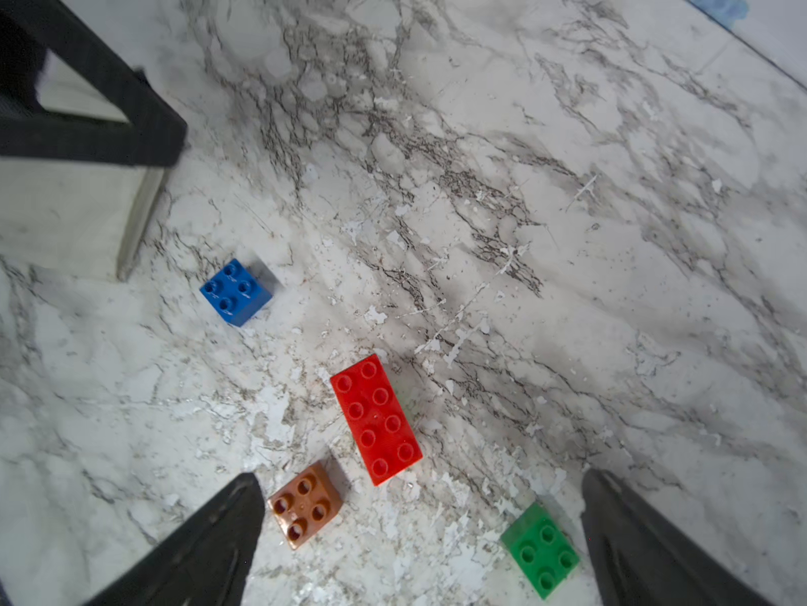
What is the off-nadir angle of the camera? Approx. 15 degrees.
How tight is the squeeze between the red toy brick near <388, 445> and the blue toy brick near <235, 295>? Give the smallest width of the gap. Approx. 7.9 cm.
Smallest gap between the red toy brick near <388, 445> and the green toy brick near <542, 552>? Approx. 7.1 cm.
